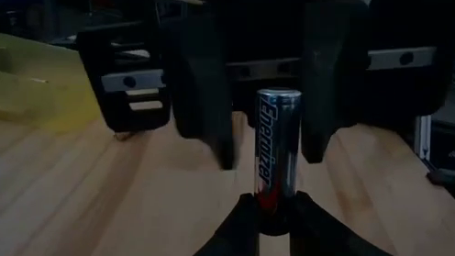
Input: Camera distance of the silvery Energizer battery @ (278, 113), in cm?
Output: approx. 9.2 cm
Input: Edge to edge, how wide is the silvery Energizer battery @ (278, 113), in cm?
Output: approx. 1.3 cm
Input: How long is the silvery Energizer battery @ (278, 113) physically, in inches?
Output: approx. 1.5 in
